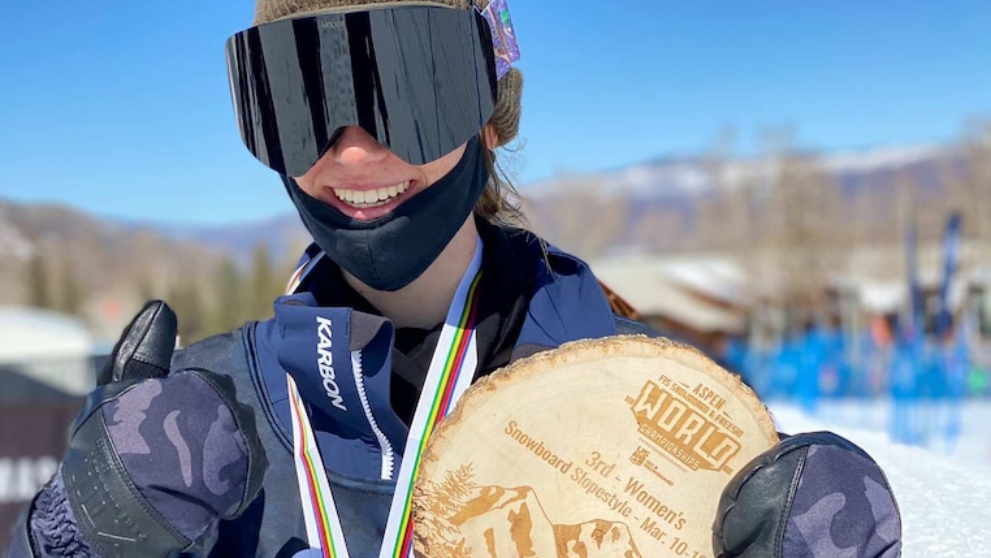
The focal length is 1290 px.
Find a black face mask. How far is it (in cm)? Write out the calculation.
Pixel: (397, 228)
Opposite edges: (321, 249), (488, 178)
Span in the image = sqrt((488 - 321)**2 + (249 - 178)**2) = 181 px
Actual span ~ 13.2 cm
Distance from the camera = focal length * actual span / span in the image = 1290 * 13.2 / 181 = 94.1 cm
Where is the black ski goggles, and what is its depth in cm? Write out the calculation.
Pixel: (363, 83)
Opposite edges: (233, 94), (496, 70)
Span in the image = sqrt((496 - 233)**2 + (94 - 70)**2) = 264 px
Actual span ~ 19.0 cm
Distance from the camera = focal length * actual span / span in the image = 1290 * 19.0 / 264 = 92.8 cm
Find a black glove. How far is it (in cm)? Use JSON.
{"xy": [134, 480], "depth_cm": 77.8}
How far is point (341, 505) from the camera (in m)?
0.922
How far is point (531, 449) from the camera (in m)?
0.819
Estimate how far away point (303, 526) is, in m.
0.926
